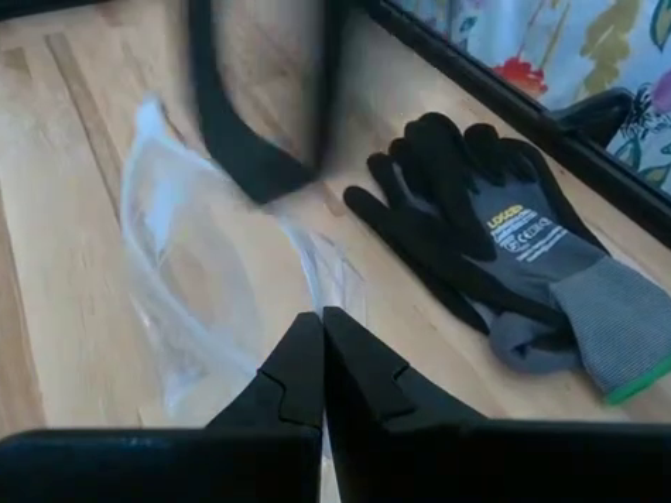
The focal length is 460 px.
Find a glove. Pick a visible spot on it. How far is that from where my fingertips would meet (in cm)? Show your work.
Where the fingertips would meet: pixel (319, 333), depth ≈ 10.9 cm
Glove: pixel (481, 225), depth ≈ 30.9 cm
Forward = object depth − fingertip depth = 30.9 − 10.9 = 20.0 cm
Right of the fingertips ≈ 12.8 cm
Down from the fingertips ≈ -3.8 cm
Distance = √(forward² + right² + down²) = √(20.0² + 12.8² + (-3.8)²) = 24.0 cm
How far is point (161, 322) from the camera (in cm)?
27.3
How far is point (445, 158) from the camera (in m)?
0.327
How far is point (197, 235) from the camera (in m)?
0.316
